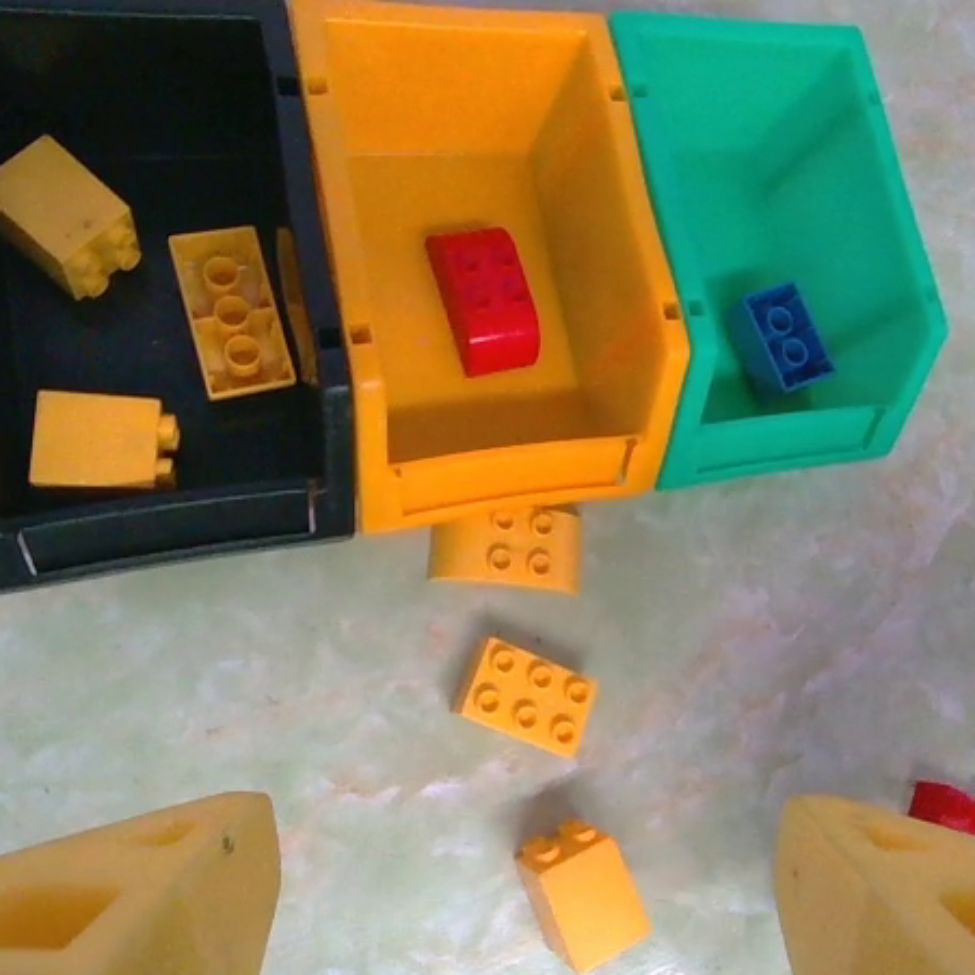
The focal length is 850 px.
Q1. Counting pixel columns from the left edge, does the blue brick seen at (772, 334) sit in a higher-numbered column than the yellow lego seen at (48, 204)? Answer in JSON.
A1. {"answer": "yes"}

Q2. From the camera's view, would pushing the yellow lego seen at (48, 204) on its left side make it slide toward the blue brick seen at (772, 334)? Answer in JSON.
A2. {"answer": "yes"}

